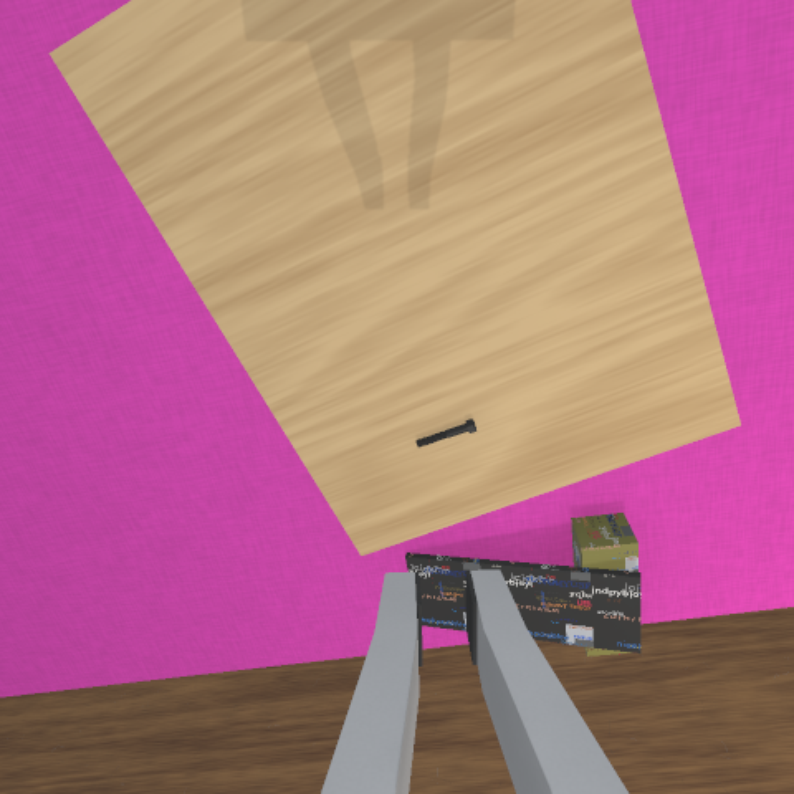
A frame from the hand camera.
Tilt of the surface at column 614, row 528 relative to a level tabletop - 90 degrees
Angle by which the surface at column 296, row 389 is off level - 0 degrees
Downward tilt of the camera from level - 65 degrees
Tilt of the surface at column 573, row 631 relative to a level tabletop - 15 degrees
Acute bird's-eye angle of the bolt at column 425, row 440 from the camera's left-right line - 23 degrees
